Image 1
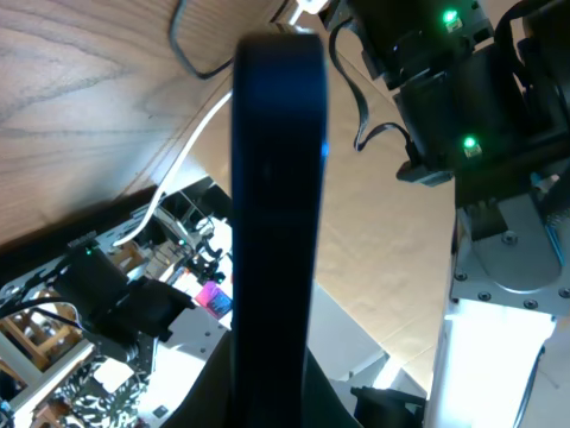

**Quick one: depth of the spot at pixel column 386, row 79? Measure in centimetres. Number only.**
21.0

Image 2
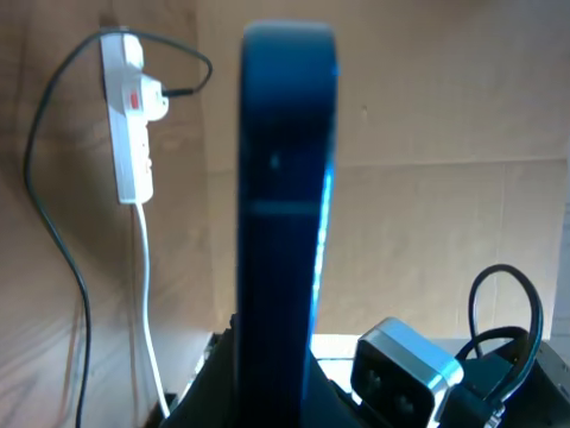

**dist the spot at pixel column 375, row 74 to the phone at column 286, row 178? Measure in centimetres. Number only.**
88.2

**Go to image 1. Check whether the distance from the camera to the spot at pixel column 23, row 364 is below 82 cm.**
No

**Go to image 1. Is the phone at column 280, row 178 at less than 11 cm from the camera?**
Yes

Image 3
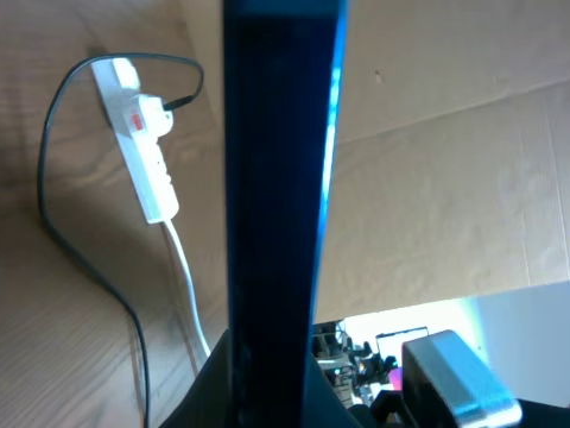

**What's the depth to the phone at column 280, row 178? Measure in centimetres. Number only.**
4.5

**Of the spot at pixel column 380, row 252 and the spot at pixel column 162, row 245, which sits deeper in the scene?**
spot at pixel column 380, row 252

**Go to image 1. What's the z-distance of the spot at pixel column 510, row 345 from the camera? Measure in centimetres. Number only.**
23.2

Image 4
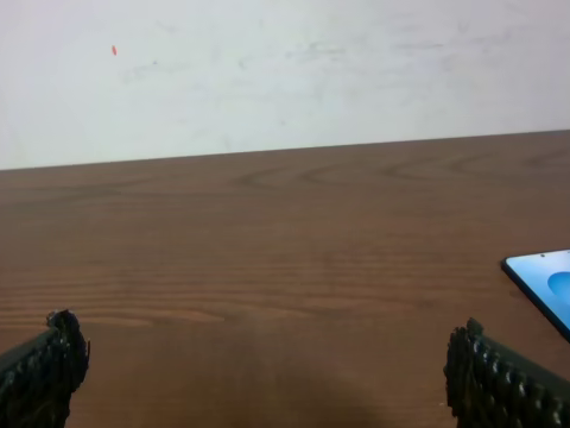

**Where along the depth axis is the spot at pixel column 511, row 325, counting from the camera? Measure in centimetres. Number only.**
30.4

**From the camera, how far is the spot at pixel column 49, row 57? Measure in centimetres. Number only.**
51.5

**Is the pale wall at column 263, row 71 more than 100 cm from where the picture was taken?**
No

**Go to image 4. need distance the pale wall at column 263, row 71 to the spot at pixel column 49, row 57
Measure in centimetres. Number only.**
29.8

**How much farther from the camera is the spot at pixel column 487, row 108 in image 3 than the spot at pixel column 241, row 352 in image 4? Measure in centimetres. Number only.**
51.4

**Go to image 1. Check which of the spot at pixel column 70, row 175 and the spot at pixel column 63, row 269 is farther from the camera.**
spot at pixel column 63, row 269

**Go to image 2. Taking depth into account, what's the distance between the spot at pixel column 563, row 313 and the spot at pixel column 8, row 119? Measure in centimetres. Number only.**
382.4

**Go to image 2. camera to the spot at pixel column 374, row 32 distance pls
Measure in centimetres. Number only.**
83.8

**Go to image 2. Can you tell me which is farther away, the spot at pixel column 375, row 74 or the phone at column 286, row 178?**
spot at pixel column 375, row 74

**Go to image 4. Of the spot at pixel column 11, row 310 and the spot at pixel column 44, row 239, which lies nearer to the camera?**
spot at pixel column 11, row 310

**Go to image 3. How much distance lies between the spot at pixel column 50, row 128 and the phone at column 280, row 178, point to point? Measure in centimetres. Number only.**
38.4

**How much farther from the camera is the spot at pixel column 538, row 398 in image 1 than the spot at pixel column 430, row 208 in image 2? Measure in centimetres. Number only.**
211.2

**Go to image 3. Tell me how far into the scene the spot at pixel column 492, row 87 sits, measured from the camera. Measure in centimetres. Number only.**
79.3

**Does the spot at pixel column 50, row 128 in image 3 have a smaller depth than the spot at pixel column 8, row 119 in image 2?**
No

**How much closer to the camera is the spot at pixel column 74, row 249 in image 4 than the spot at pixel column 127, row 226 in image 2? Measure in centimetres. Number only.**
9.3

